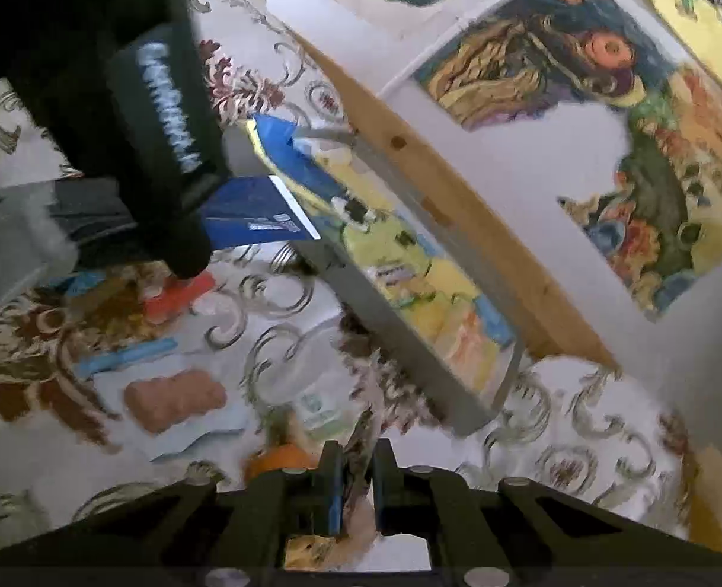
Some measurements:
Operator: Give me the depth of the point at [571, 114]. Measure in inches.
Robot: 22.8 inches
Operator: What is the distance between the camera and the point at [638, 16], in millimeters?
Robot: 513 millimeters
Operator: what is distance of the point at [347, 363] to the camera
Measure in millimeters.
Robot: 333 millimeters
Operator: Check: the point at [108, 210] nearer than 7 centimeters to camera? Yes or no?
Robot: no
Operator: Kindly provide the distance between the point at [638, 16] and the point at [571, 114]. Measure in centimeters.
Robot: 24.4 centimeters
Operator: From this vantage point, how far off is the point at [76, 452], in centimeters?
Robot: 15.6 centimeters
